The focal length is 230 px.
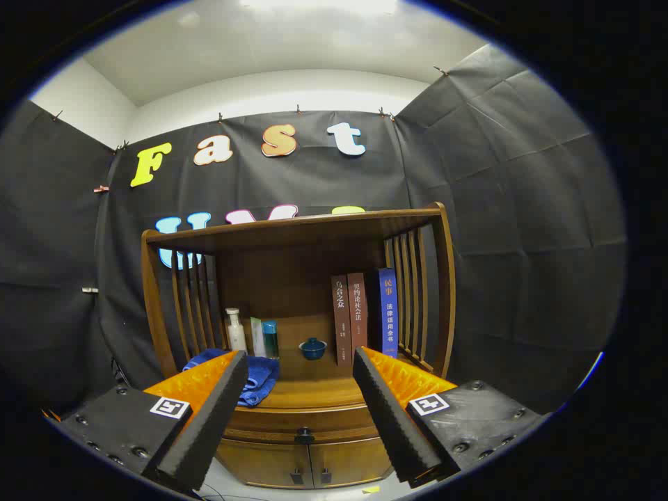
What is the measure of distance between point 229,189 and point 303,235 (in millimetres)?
810

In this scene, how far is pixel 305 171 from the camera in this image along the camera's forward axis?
3.724 feet

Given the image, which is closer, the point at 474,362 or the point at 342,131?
the point at 474,362

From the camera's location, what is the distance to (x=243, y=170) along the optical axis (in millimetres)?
1077

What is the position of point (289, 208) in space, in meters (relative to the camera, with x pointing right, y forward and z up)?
(-0.209, 1.072, 0.236)

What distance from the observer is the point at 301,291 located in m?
0.67

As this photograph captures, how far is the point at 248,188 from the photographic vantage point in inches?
41.92

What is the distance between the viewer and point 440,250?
38.2cm

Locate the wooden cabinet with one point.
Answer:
[294,459]

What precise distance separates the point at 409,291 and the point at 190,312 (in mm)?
545

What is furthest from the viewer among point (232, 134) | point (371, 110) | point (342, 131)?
point (371, 110)

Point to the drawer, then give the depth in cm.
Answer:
(305, 423), 29.1 cm

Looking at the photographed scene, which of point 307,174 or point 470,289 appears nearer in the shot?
point 470,289

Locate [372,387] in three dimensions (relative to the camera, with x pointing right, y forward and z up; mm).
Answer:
(23, 97, -81)

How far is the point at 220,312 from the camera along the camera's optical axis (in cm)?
61.9

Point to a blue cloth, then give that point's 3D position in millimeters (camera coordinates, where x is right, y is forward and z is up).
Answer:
[259,376], at (-134, 360, -280)

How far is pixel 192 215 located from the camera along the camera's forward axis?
0.98 m

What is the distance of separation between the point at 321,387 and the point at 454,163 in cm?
120.1

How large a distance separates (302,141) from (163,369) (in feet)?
4.43

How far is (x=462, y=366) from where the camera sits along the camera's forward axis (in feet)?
2.65
